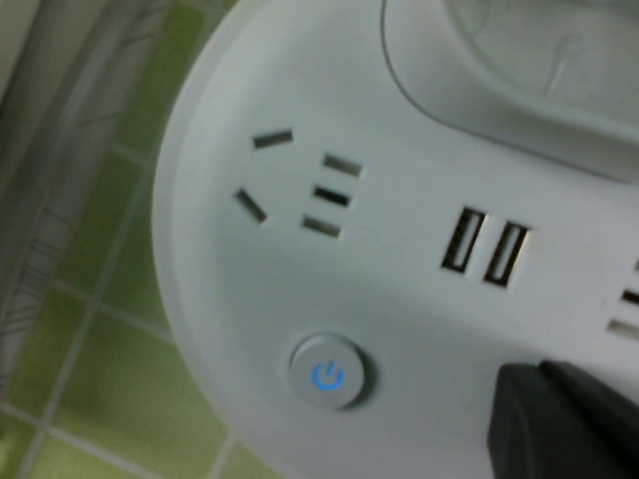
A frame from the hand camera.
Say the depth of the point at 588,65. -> 11.1 centimetres
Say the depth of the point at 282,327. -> 12.1 centimetres
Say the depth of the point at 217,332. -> 12.3 centimetres
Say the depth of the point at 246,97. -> 11.3 centimetres
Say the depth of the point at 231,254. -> 11.9 centimetres
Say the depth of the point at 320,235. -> 11.7 centimetres
